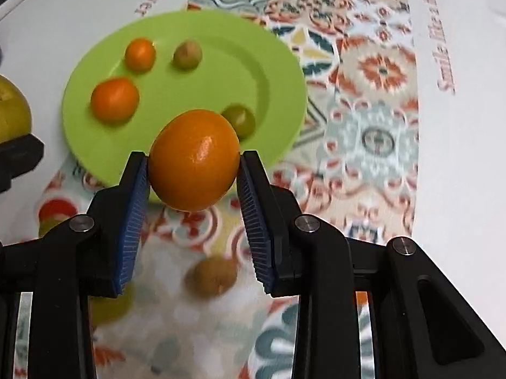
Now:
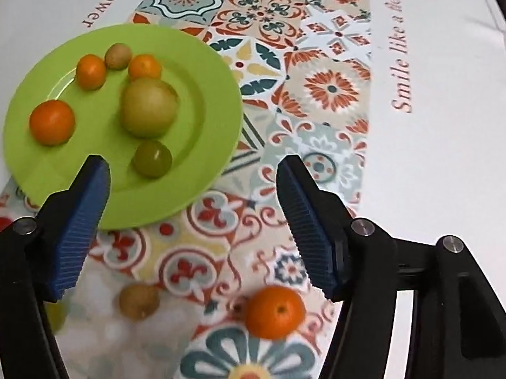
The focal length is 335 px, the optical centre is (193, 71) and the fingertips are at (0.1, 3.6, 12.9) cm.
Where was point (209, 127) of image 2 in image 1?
[275, 104]
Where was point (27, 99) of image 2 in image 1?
[85, 81]
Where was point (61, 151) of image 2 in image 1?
[124, 129]
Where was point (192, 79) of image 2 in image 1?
[255, 61]
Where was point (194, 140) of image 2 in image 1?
[260, 116]
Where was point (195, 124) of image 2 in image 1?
[260, 102]
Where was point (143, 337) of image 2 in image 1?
[215, 317]
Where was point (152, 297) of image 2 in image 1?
[232, 268]
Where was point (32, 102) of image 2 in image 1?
[91, 82]
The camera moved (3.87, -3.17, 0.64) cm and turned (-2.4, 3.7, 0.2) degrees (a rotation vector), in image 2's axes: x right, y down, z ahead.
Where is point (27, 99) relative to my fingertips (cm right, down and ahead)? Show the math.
Same point in image 1: (85, 81)
Lens distortion: too large to triangulate
Estimated depth ≈ 29.9 cm
Right of the camera ≈ -16.3 cm
Down from the camera ≈ 2.7 cm
Offset = (right, down, depth) − fingertips = (-16.3, 2.7, 29.9) − (0.1, 3.6, 12.9) = (-16.4, -0.9, 17.0) cm
Would the fingertips close on that exact spot? no
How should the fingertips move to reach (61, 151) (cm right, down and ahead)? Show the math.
Same point in image 1: (124, 129)
Lens distortion: too large to triangulate
Estimated depth ≈ 27.4 cm
Right of the camera ≈ -11.6 cm
Down from the camera ≈ 7.1 cm
Offset = (right, down, depth) − fingertips = (-11.6, 7.1, 27.4) − (0.1, 3.6, 12.9) = (-11.7, 3.5, 14.5) cm
Would the fingertips close on that exact spot? no
